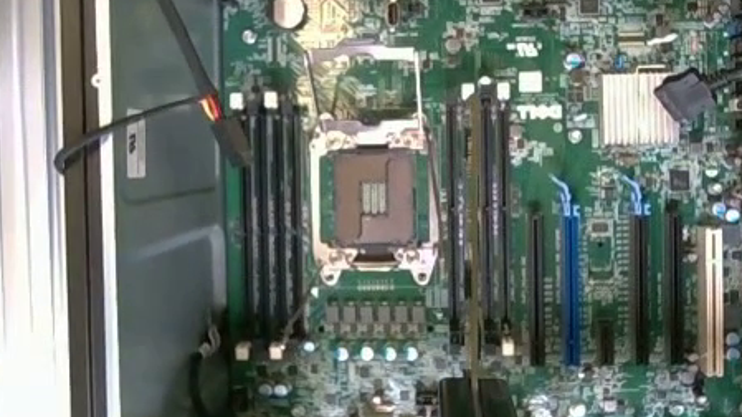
- In this photo, which edge of the processor chip at (372, 179) faces toward the silver heatsink: left or right?
= right
- Suppose a tracker confused the two and placed the processor chip at (372, 179) at the silver heatsink's location. In the image, is its error toward the right or left?
= right
